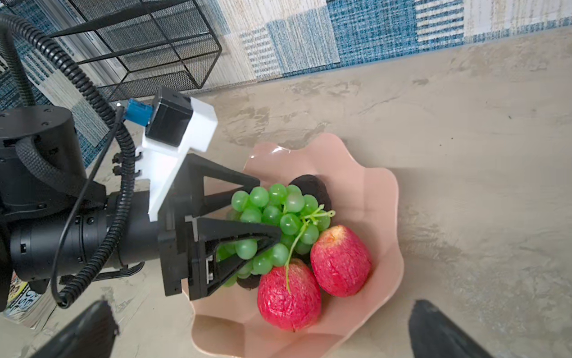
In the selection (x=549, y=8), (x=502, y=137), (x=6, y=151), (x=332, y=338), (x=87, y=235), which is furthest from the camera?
(x=549, y=8)

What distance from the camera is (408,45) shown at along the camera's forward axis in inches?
21.76

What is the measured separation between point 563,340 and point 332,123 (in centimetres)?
33.4

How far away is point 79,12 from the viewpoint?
2.129 ft

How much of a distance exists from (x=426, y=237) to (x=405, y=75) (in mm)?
275

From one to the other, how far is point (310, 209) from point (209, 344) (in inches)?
5.61

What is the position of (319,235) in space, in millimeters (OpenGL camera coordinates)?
(30, -48, -299)

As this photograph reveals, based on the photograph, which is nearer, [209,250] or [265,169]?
[209,250]

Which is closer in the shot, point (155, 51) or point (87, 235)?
point (87, 235)

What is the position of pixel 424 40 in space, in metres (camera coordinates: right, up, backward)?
(0.244, 0.231, -0.540)

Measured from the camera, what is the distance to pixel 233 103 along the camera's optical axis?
64.4 centimetres

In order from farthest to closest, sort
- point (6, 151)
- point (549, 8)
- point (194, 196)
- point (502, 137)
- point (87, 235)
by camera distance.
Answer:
1. point (549, 8)
2. point (502, 137)
3. point (194, 196)
4. point (87, 235)
5. point (6, 151)

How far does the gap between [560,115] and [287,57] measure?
1.456 ft

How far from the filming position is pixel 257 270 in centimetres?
28.7

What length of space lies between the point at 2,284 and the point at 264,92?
50.8cm

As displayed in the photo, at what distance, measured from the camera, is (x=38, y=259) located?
21.3 centimetres

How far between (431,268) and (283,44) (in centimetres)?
47.6

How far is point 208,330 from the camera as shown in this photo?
294 millimetres

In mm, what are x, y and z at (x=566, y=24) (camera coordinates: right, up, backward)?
(418, 219, -472)

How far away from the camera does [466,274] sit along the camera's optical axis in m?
0.304

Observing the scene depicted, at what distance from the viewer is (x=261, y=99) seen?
609 millimetres

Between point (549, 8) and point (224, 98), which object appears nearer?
point (549, 8)

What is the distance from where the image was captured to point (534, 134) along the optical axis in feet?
1.194
